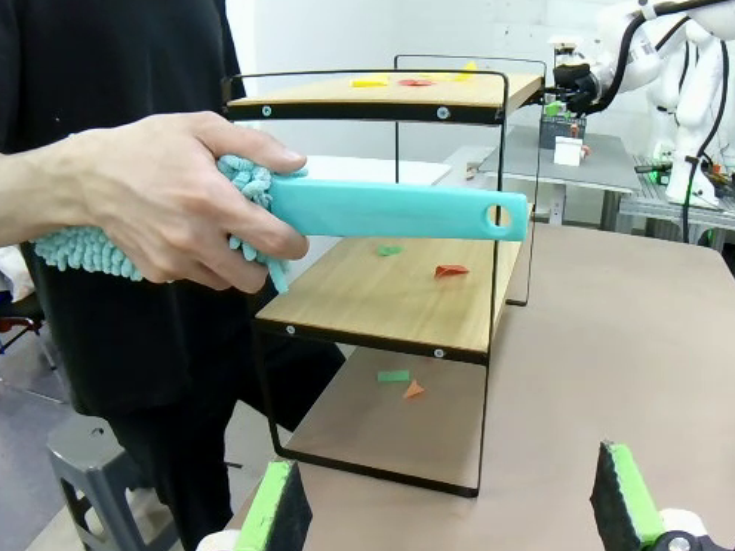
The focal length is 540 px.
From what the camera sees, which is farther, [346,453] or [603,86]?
[603,86]

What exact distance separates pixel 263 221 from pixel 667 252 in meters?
0.958

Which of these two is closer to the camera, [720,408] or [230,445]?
[720,408]

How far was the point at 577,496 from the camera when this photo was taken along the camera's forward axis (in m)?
0.444

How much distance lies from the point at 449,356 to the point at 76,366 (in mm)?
439

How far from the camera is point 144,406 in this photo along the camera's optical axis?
622mm

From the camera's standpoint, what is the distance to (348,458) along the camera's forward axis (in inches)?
20.24

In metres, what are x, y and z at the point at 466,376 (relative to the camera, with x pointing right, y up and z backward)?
(0.119, -0.123, -0.635)

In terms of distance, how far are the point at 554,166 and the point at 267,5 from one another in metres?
1.324

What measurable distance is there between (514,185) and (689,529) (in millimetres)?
2010

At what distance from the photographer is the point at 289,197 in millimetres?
299

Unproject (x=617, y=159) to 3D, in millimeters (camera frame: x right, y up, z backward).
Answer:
(1093, 530, -2171)

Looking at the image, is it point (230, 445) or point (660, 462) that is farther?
point (230, 445)

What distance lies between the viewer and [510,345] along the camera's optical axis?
690mm

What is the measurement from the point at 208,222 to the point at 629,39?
3.130 ft

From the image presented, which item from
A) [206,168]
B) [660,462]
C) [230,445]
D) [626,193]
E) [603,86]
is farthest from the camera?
[626,193]

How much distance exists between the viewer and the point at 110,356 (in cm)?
57.6

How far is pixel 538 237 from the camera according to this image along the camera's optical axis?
1046mm

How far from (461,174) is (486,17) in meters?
1.298

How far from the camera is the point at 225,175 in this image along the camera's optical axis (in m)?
0.294

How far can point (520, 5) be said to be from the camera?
2861mm

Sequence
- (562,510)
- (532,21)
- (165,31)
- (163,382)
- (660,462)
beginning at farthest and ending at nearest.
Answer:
(532,21) > (163,382) > (165,31) > (660,462) > (562,510)

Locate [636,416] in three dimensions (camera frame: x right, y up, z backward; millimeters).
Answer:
(302, -158, -541)
